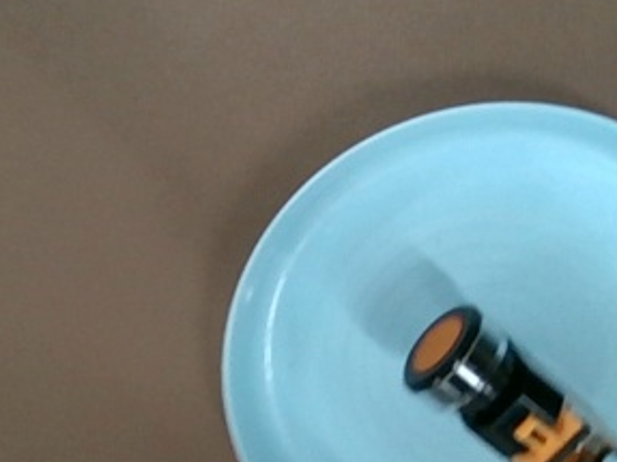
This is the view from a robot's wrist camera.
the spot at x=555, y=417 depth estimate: 27.0 centimetres.
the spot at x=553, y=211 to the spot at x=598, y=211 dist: 1.5 centimetres.
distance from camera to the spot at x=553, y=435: 27.0 centimetres.
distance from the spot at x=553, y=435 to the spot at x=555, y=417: 0.6 centimetres.
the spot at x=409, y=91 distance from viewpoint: 29.4 centimetres.
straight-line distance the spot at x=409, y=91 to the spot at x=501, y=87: 3.1 centimetres.
